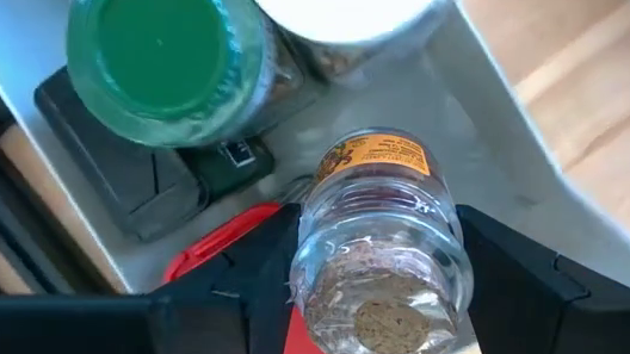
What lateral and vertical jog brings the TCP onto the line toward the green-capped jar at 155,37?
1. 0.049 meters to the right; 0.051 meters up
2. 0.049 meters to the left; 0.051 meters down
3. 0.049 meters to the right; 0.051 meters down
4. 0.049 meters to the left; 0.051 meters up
4

